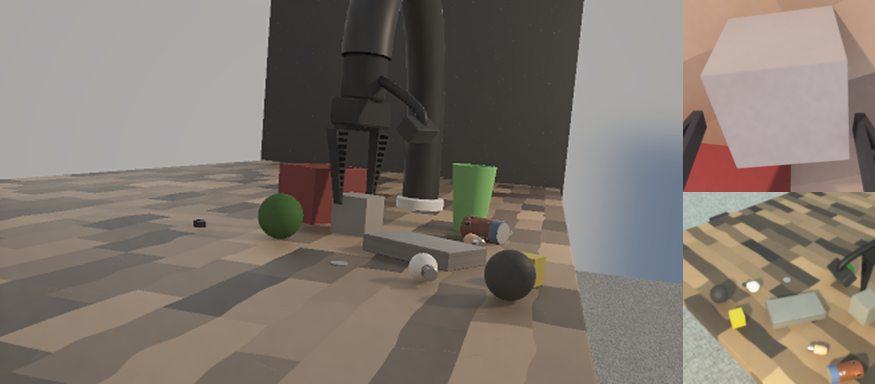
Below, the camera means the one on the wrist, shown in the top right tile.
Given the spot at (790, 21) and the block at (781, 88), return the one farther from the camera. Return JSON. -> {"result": "spot at (790, 21)"}
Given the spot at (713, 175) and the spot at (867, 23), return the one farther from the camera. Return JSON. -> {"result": "spot at (713, 175)"}
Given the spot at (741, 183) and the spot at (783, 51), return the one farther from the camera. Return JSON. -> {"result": "spot at (741, 183)"}
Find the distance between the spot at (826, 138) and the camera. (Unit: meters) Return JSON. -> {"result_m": 0.120}
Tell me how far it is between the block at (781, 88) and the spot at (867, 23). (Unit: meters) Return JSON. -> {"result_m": 0.068}
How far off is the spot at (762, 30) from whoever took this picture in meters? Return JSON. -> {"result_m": 0.127}
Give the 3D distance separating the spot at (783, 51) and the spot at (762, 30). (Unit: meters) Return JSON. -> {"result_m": 0.024}
